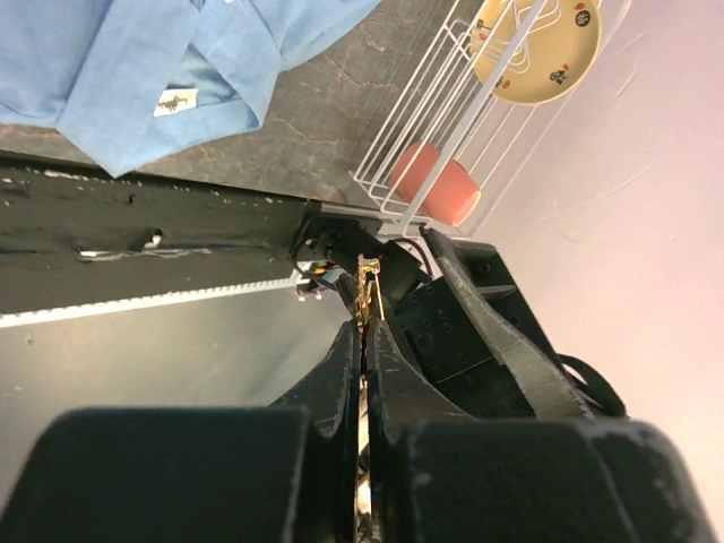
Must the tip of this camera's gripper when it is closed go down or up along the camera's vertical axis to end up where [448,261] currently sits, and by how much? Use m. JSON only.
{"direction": "up", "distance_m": 0.023}

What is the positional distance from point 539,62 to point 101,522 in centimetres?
62.6

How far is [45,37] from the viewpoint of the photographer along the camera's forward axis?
0.742 ft

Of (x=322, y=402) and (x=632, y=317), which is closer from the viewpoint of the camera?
(x=322, y=402)

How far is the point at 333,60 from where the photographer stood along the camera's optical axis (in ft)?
1.35

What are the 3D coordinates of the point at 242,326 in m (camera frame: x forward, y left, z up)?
(0.581, 0.165, -0.070)

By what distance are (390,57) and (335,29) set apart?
4.65 inches

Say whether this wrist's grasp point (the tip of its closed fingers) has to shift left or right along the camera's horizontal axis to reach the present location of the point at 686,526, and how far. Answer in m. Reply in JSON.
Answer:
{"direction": "right", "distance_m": 0.023}

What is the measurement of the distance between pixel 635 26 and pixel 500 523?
34.36 inches

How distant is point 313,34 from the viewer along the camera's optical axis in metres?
0.33

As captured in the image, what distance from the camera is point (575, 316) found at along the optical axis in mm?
765

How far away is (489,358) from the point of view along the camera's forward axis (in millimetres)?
226

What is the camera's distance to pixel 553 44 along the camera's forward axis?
53.6cm

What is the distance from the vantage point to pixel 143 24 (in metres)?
0.25

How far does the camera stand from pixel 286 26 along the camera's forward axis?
1.038ft

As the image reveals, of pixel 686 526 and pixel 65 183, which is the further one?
pixel 65 183

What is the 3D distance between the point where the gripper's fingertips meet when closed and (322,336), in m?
0.69

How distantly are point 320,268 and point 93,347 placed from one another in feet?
1.04

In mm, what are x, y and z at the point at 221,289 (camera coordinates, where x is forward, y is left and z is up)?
(492, 164, -18)

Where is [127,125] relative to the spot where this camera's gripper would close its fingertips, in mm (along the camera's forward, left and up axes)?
(121, 147, 110)

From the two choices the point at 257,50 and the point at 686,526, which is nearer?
the point at 686,526

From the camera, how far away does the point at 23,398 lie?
370 millimetres

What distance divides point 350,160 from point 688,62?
0.55 metres

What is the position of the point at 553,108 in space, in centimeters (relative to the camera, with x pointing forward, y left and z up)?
(75.2, -31.7, 28.2)

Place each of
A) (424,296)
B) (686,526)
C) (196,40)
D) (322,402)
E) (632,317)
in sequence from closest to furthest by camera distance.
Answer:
(686,526) < (322,402) < (424,296) < (196,40) < (632,317)

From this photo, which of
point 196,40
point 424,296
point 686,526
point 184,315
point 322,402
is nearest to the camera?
point 686,526

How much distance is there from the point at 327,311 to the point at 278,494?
747mm
